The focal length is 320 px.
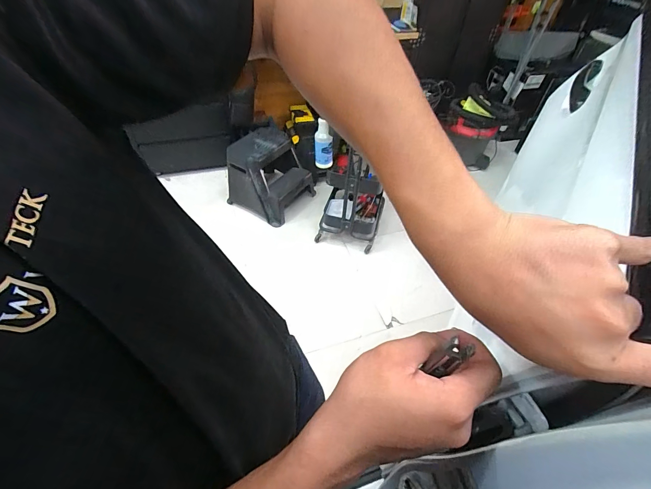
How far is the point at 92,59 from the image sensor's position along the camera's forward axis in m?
0.19

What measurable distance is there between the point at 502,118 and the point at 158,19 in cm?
261.4

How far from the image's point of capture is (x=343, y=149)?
6.570 ft

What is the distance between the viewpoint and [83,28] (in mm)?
173

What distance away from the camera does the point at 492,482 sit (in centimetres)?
22.8

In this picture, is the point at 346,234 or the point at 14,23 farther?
the point at 346,234

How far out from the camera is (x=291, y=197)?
2.15m

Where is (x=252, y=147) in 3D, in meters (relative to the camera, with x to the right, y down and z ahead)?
(-0.476, -0.633, 2.093)

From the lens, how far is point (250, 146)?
2.10 metres

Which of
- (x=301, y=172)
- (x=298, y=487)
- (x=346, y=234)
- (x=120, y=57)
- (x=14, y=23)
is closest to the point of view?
(x=14, y=23)

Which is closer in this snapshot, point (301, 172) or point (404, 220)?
point (404, 220)

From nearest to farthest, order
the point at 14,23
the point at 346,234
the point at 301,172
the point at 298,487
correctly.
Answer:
the point at 14,23 → the point at 298,487 → the point at 346,234 → the point at 301,172

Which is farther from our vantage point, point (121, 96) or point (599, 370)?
point (121, 96)

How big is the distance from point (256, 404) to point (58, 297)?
0.659 ft

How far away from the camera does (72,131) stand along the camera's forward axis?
0.543ft

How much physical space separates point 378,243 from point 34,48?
2043mm

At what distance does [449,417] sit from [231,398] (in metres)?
0.16

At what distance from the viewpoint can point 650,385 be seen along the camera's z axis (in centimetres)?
15.8

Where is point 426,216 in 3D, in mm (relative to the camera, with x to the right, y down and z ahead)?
(67, -18, 210)

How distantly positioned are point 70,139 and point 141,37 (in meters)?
0.08

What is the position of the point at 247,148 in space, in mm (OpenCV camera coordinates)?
(-515, -636, 2113)

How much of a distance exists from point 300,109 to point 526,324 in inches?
109.09

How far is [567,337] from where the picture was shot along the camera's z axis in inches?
6.63
